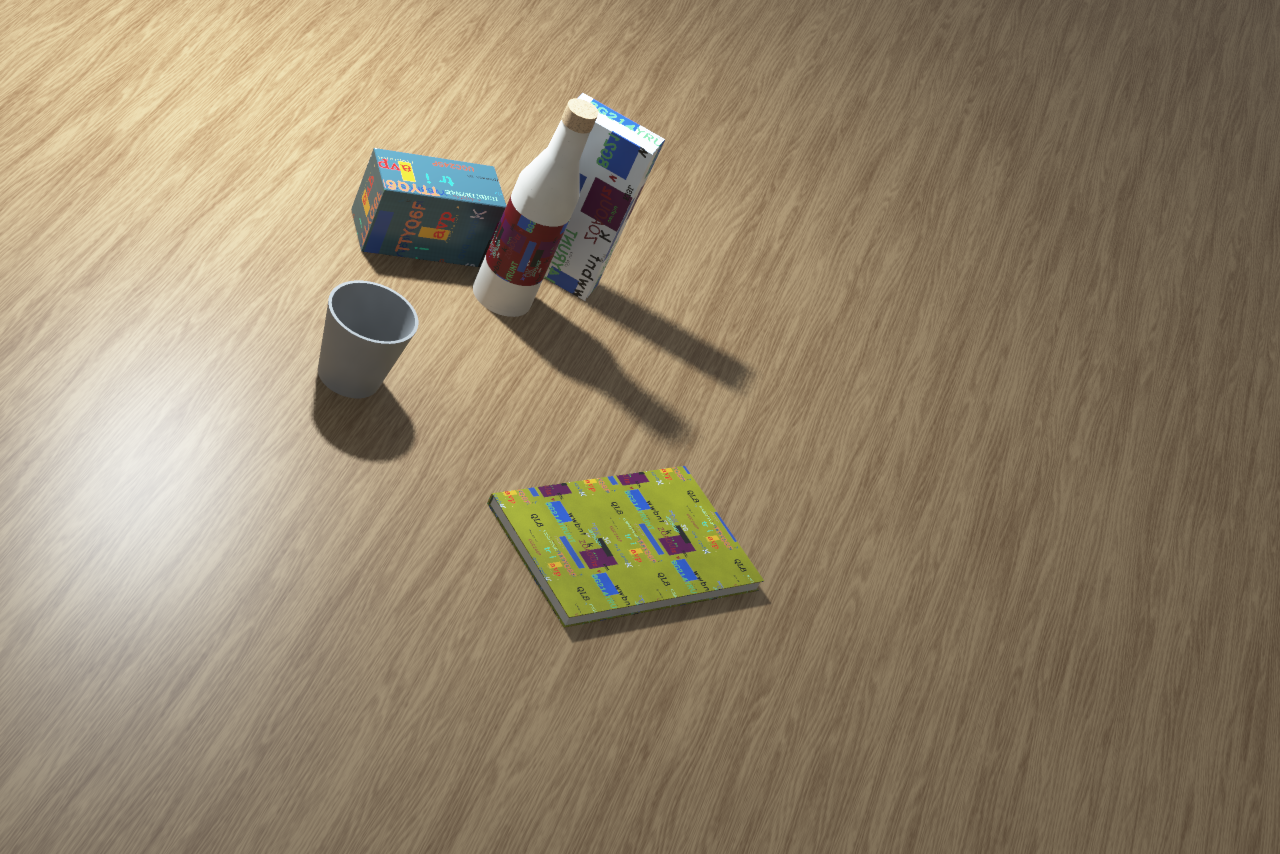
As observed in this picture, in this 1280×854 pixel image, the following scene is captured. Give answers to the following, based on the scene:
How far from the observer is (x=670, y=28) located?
2.704m

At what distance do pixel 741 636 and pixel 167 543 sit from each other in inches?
19.88

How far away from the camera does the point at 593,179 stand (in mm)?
2163

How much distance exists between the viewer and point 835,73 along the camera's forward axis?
277.4cm

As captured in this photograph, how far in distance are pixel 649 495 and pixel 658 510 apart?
19 millimetres

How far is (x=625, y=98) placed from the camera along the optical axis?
2.549 m

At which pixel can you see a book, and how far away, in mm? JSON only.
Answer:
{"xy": [624, 544], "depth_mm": 1977}

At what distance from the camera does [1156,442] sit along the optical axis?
95.98 inches

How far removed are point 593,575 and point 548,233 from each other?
0.361 m

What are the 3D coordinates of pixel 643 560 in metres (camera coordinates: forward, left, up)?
(1.971, -0.003, -0.117)

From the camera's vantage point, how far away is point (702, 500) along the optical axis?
2.061m

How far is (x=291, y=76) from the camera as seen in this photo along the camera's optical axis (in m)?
2.336

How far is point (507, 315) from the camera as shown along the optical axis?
2.175m

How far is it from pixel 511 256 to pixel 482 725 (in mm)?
530

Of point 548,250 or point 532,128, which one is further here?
point 532,128

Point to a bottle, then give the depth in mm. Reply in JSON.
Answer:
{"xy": [535, 218], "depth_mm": 2100}

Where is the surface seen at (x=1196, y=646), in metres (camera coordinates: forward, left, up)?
(2.200, -0.545, -0.215)

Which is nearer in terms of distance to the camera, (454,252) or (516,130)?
(454,252)

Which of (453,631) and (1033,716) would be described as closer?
(453,631)
